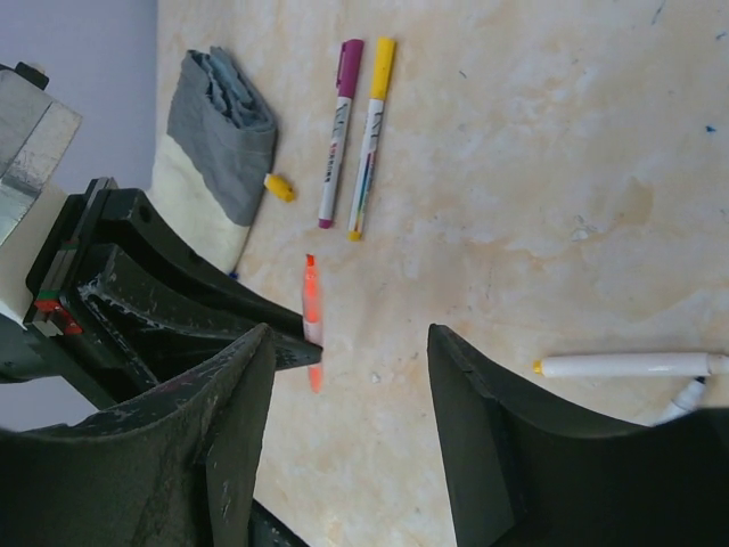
Operator: How far ahead of the fingertips, along the approach axis, is the magenta-capped pen at x=350, y=56?
Robot: Approx. 0.252 m
Operator: Relative to the gripper, is the orange pen at x=310, y=295 on the left? Return a boolean.
Robot: True
Operator: If I'm looking through this camera, how far away is the orange pen at x=310, y=295?
Robot: Approx. 0.213 m
Operator: Fingertips to the yellow-capped pen at x=385, y=45, what's the distance?
Robot: Approx. 0.230 m
